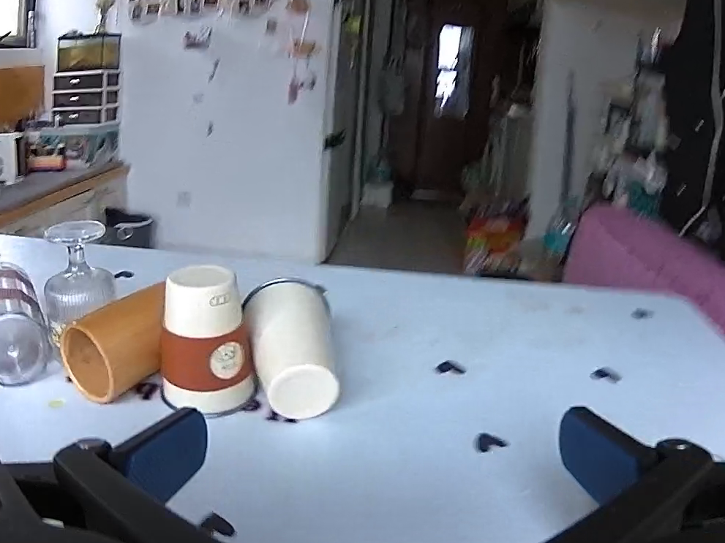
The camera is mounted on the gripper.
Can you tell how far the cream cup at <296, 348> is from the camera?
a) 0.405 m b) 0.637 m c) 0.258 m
a)
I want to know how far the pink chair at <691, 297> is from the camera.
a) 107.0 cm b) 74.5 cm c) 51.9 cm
b)
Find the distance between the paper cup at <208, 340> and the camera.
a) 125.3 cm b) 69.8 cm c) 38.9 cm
c)
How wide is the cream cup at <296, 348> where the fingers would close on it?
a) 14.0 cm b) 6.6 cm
b)
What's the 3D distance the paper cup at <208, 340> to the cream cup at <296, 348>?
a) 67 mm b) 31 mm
a)
